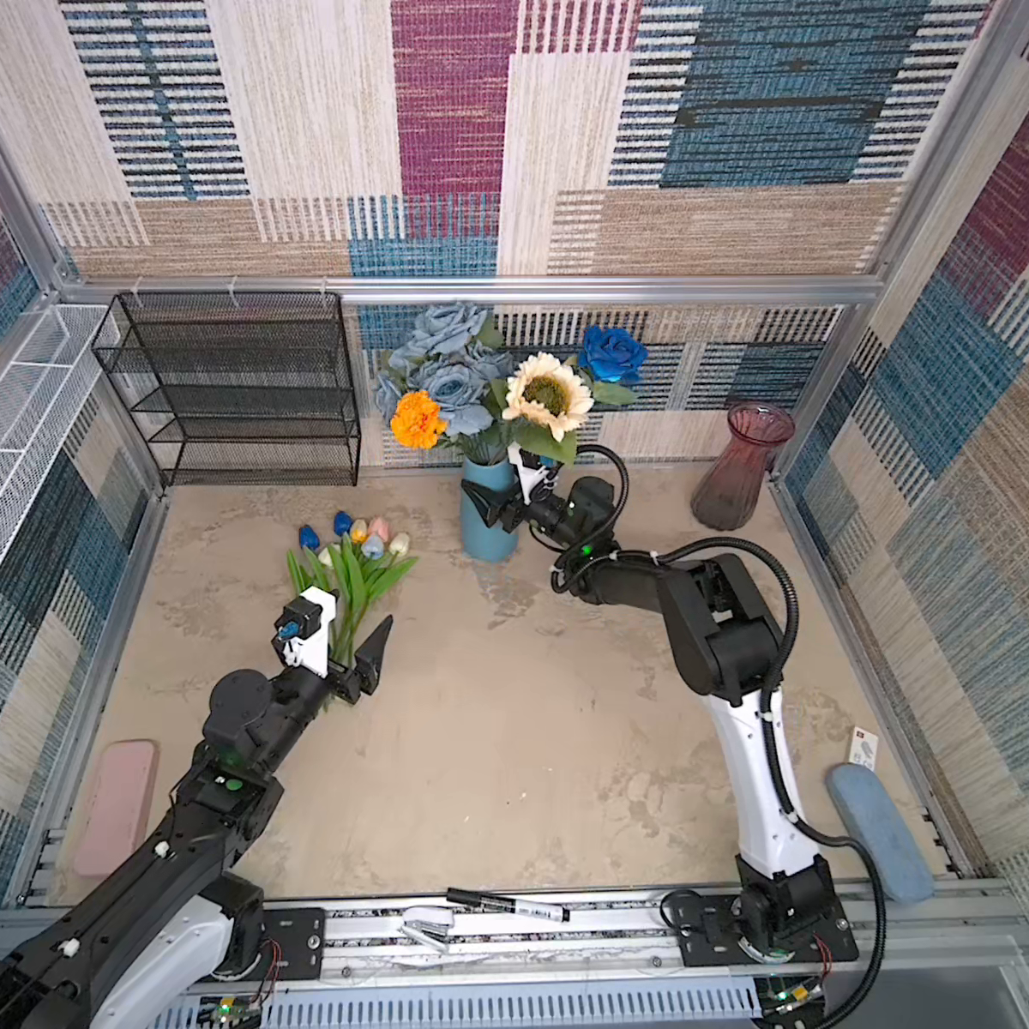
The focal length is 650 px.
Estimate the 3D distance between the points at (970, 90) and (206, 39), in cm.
90.7
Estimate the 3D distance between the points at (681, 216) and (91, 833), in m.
1.136
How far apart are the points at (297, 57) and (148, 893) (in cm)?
86.3
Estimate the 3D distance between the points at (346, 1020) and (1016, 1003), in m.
0.736
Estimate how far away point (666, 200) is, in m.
0.897
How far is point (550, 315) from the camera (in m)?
1.046
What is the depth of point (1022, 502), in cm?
75.2
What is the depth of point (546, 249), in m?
0.954
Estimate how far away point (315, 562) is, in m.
1.064
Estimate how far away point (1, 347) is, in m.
0.842
